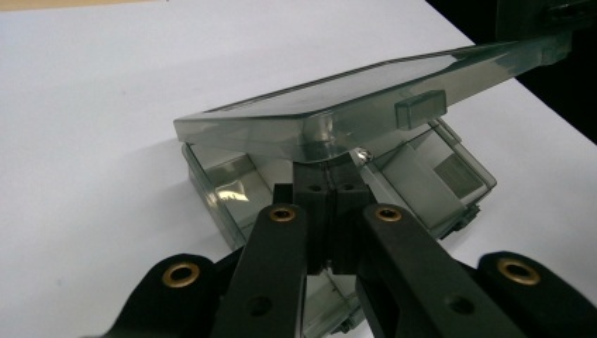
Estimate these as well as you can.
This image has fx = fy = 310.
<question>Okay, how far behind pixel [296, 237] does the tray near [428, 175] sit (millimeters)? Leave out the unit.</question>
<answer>158</answer>
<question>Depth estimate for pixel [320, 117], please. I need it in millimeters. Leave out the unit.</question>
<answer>75</answer>
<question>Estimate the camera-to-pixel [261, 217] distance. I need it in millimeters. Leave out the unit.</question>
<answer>76</answer>
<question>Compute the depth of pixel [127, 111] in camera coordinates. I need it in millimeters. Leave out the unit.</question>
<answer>226</answer>
